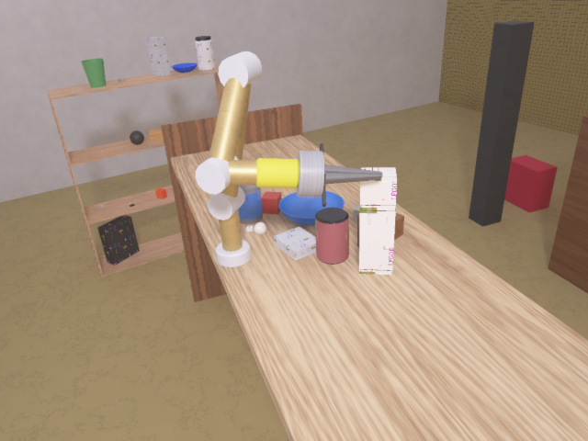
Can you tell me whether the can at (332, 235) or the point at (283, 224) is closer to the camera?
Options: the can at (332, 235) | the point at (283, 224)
the can at (332, 235)
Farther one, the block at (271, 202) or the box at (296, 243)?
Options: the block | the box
the block
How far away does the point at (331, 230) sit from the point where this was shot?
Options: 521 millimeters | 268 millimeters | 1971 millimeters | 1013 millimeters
1013 millimeters
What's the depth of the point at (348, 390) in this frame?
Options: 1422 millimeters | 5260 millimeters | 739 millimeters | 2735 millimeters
739 millimeters
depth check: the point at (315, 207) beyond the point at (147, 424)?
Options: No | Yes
No
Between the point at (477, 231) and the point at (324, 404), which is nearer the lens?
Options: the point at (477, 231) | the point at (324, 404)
the point at (324, 404)
